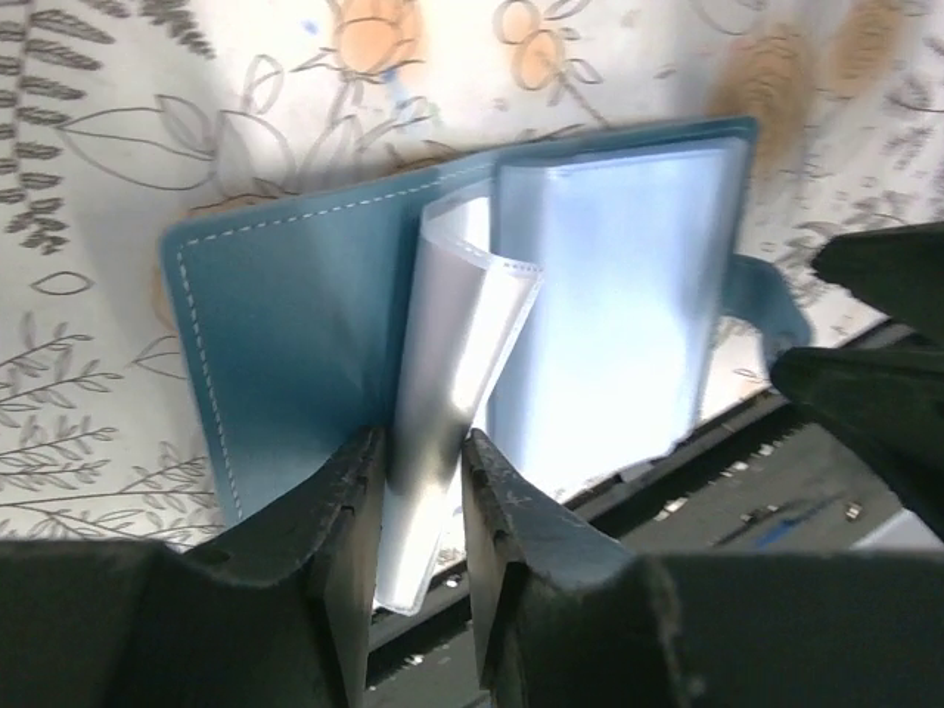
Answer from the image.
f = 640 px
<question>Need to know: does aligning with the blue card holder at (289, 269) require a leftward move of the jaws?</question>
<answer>yep</answer>
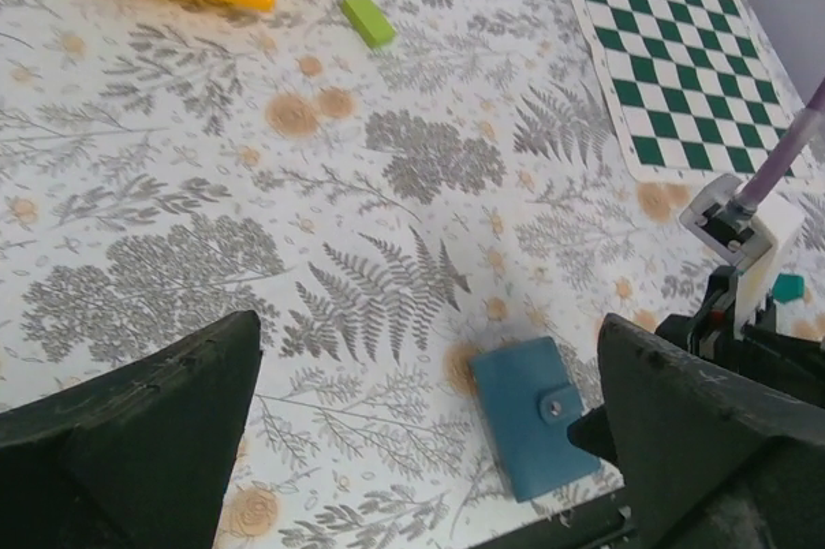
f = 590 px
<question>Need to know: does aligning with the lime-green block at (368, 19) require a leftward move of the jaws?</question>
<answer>yep</answer>
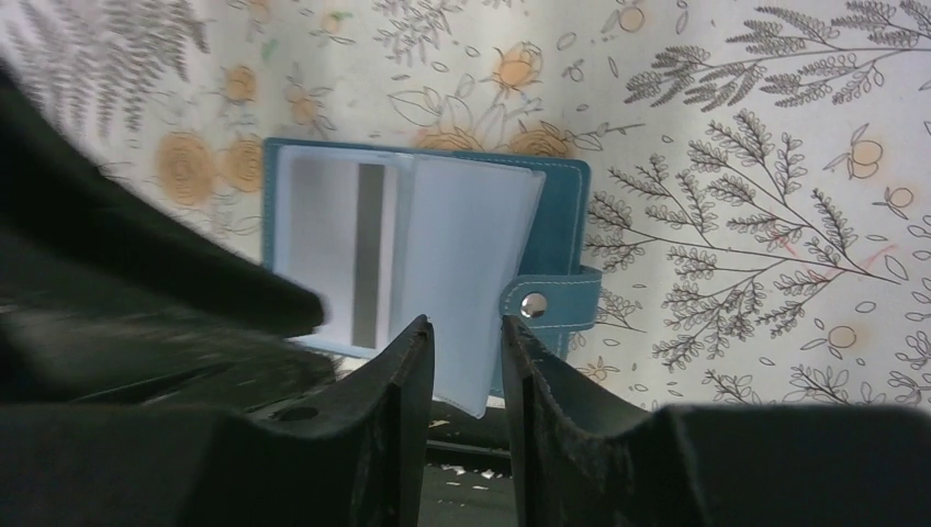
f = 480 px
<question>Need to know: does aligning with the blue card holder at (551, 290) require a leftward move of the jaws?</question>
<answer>nope</answer>
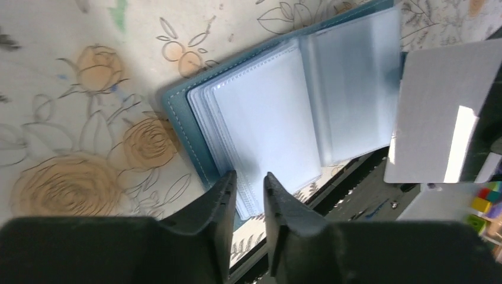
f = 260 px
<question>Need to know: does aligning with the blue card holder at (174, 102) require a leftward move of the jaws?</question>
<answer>yep</answer>
